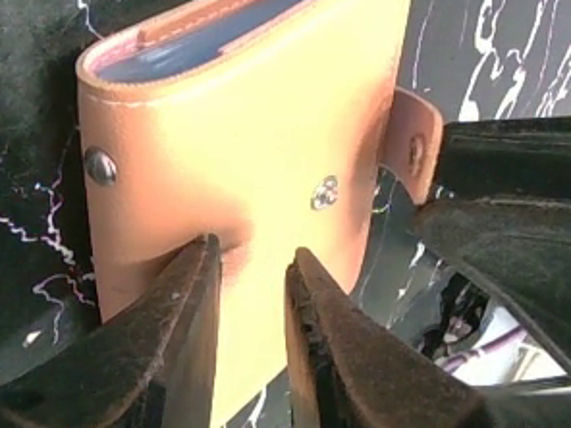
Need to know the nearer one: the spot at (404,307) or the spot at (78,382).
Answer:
The spot at (78,382).
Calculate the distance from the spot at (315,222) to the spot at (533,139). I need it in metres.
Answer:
0.053 metres.
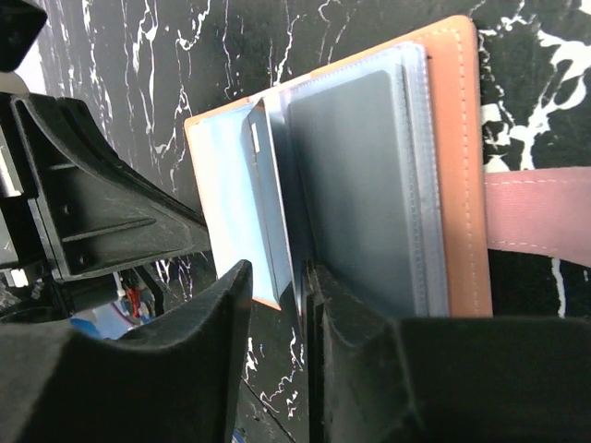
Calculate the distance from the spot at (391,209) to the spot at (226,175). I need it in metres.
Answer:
0.095 metres.
